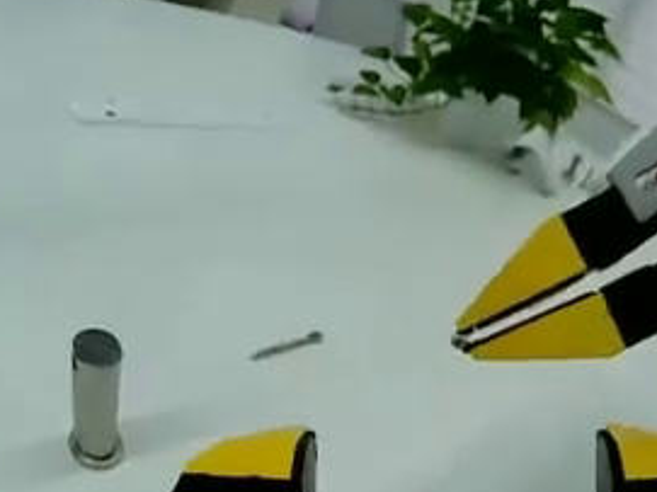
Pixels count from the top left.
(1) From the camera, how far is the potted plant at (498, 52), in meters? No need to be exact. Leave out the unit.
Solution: 0.81
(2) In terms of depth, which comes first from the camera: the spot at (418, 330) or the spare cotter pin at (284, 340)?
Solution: spare cotter pin at (284, 340)
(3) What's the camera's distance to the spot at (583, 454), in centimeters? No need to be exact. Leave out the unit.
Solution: 31
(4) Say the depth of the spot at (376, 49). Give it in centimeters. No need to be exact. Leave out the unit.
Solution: 91
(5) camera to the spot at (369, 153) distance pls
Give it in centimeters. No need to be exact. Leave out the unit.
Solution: 68
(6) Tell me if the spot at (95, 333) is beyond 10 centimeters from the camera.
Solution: Yes
